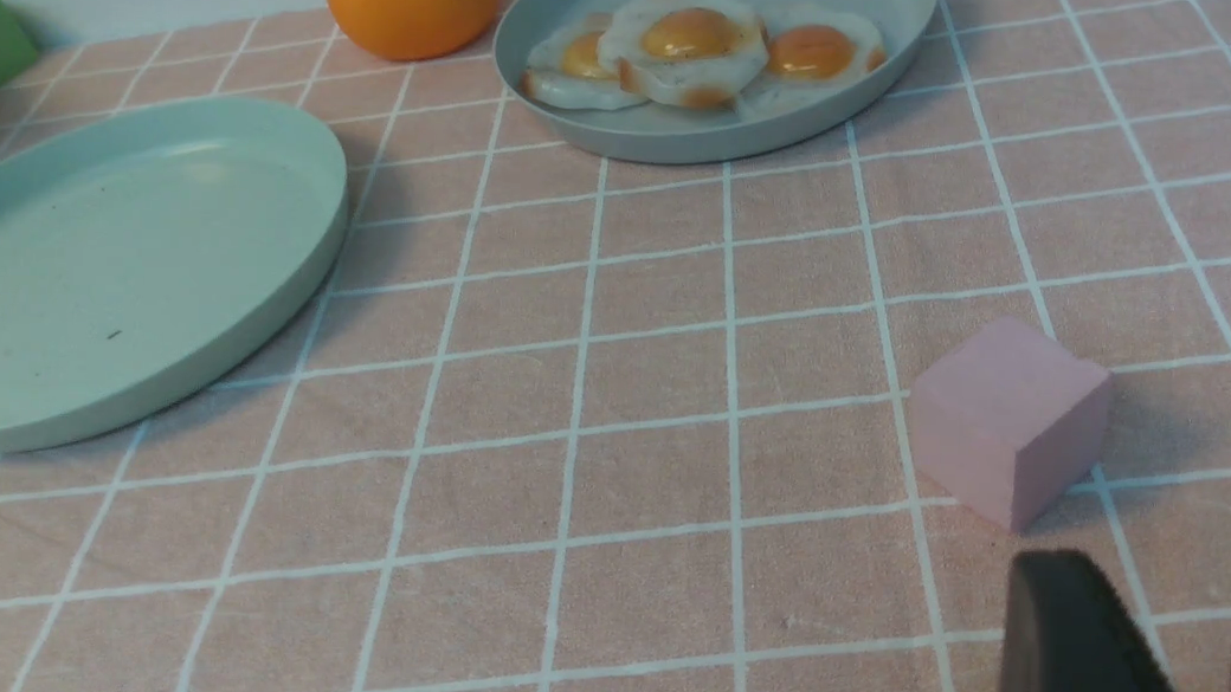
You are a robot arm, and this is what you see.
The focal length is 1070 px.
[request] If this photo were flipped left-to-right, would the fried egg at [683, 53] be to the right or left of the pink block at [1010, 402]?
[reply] right
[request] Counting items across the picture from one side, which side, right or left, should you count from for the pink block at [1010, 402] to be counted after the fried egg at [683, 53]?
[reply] left
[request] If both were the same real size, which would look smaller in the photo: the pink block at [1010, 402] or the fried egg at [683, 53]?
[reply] the fried egg
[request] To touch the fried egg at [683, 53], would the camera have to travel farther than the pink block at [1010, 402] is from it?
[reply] yes
